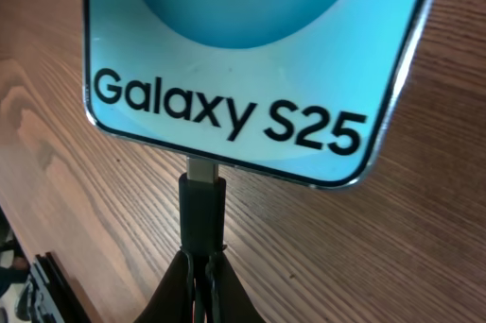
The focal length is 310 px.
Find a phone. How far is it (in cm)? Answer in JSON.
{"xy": [246, 73], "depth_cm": 6.4}
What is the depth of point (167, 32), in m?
0.067
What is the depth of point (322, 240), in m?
0.183
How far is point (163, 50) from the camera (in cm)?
6.9
